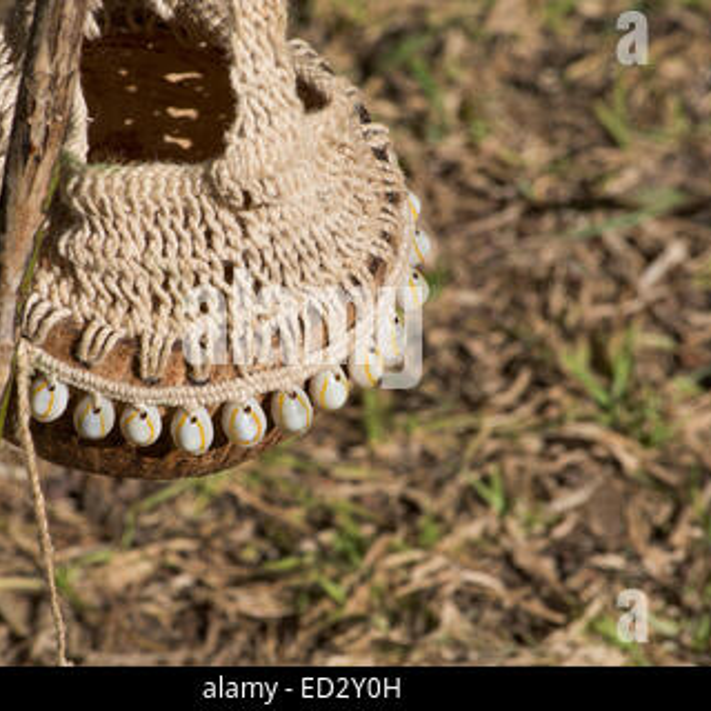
| camera range to the hanging cord | 23.7 inches. |
| measured depth of the row of cowrie shells seen at (196, 421) | 24.4 inches. |
| pixel (132, 27) z-depth | 28.1 inches. |
| pixel (61, 269) distance from lens | 24.5 inches. |
| depth to pixel (72, 356) | 24.2 inches. |
| Euclidean distance the hanging cord seen at (38, 505) to the row of cowrie shells seen at (196, 421) | 2.2 inches. |
